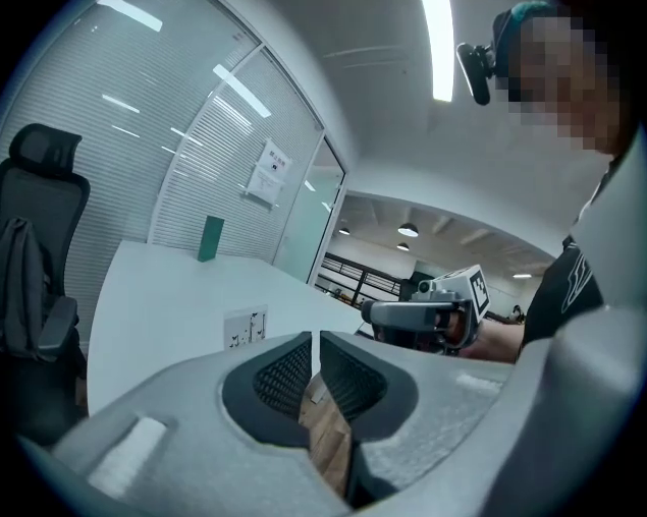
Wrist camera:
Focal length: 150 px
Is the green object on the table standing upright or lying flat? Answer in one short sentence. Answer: The green object is standing upright.
When you look at this picture and think about how far things are from the camera, which would you say is nearer, the green box at (210, 238) or the spot at (306, 220)? Format: JSON Answer: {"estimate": "green box at (210, 238)"}
Tell me how far into the scene the spot at (378, 195) sits, measured from the camera. Measure in metres. Format: JSON Answer: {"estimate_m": 2.27}
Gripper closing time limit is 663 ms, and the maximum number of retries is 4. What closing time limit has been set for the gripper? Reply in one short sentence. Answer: The gripper closing time limit is 663 ms.
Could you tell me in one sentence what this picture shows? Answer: A wide-angle view past a gripper's dark jaws shows a white table in an office, with an office chair on the left, a glass partition behind, and a person on the right holding a device with a black-and-white marker on it.
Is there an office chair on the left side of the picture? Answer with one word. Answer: Yes
Find the depth of the spot at (389, 218). Measure in metres. Format: JSON Answer: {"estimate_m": 4.80}
